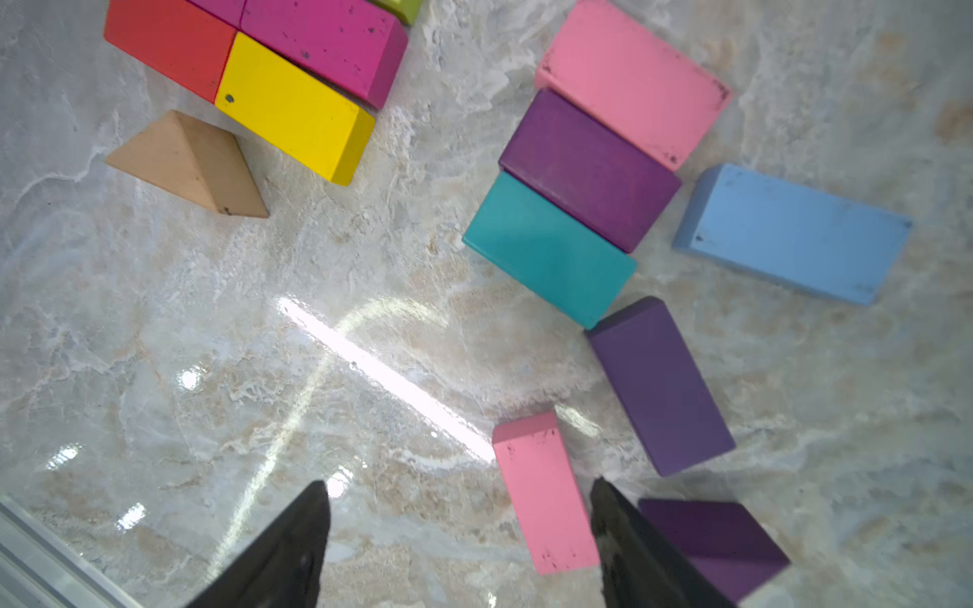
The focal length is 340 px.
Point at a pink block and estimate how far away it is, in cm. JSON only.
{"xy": [609, 66], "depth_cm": 11.9}
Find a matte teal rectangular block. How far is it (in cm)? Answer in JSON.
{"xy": [522, 233], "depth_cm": 13.2}
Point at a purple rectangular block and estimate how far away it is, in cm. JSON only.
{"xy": [714, 533], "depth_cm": 13.3}
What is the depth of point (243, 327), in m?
0.175
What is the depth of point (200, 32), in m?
0.140
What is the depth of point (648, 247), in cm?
13.8
